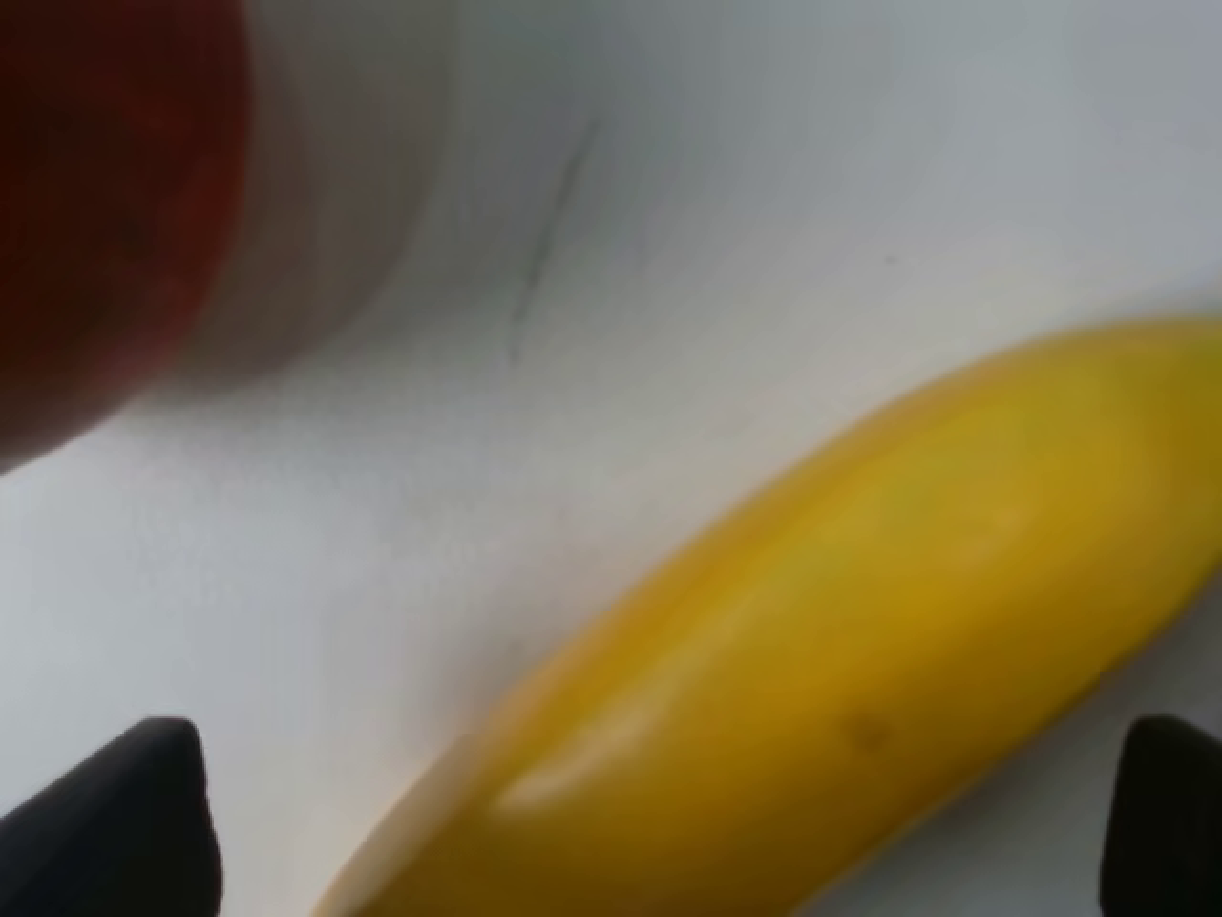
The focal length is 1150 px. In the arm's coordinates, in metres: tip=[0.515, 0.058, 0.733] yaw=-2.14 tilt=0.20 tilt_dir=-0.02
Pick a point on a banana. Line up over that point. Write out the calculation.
Banana: pixel (816, 677)
Where the gripper would land: (652, 762)
Offset right in the picture ≈ 0.016 m
Offset up in the picture ≈ 0.015 m
Picture right, in the arm's axes = (cos(yaw), sin(yaw)) = (cos(-2.14), sin(-2.14)) = (-0.539, -0.842)
Picture up, in the arm's axes = (-sin(yaw), cos(yaw)) = (0.842, -0.539)
Move = offset right × picture right + offset up × picture up = 0.016 × (-0.539, -0.842) + 0.015 × (0.842, -0.539) = (0.004, -0.022) m
Goal = tip + move = (0.515, 0.058) + (0.004, -0.022) = (0.519, 0.036) m
Length of the move = √(0.004² + (-0.022)²) = 0.022 m
Lined up to begin with (within 0.02 m)? 0.022 ≥ 0.02, so no
